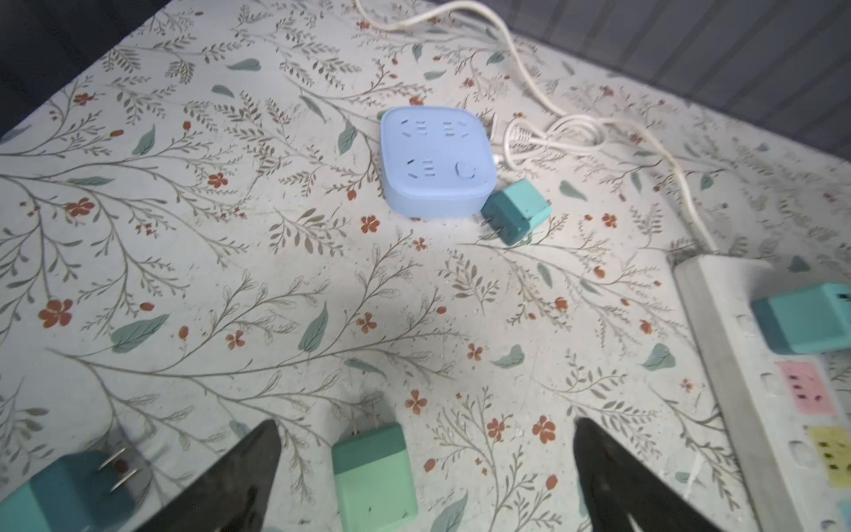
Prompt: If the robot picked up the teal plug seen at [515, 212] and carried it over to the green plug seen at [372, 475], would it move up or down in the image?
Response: down

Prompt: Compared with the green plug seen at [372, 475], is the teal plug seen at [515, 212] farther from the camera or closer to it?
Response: farther

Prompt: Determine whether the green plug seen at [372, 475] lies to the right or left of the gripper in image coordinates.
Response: left

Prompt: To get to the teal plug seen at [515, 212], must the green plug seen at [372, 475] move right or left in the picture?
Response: right

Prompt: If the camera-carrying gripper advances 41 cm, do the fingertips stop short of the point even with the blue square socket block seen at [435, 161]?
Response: no

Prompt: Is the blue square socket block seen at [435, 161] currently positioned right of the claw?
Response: yes

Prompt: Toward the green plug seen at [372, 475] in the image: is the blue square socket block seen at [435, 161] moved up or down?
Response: down

